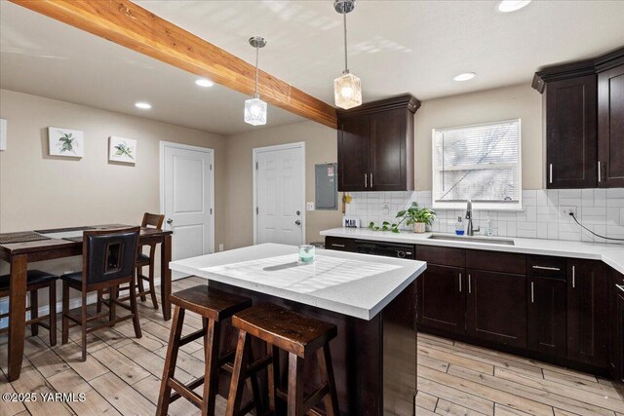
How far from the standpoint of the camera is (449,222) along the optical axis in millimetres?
3240

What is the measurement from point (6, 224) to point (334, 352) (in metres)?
3.67

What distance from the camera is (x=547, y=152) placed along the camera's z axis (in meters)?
2.57

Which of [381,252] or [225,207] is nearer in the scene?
[381,252]

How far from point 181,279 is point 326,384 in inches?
157

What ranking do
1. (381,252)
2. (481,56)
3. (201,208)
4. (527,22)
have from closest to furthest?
(527,22), (481,56), (381,252), (201,208)

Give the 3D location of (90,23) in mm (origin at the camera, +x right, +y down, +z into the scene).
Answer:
(-1098, -912, 1469)

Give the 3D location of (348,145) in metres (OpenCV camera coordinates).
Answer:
(0.45, -0.76, 3.62)

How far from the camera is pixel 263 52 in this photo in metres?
2.23

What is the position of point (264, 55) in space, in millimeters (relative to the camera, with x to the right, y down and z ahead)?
(-363, -1175, 2277)

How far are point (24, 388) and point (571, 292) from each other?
397cm

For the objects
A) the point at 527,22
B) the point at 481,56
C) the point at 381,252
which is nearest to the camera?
the point at 527,22

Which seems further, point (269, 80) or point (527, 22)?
point (269, 80)

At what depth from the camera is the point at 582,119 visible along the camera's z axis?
7.91 ft

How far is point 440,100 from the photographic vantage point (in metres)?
3.28

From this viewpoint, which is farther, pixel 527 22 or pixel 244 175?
pixel 244 175

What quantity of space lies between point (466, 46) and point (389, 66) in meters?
0.58

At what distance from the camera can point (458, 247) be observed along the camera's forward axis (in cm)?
262

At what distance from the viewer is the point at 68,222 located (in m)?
3.47

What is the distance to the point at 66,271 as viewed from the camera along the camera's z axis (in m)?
3.45

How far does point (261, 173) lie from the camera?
4867 mm

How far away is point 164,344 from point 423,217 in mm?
2831

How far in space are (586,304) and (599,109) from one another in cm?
150
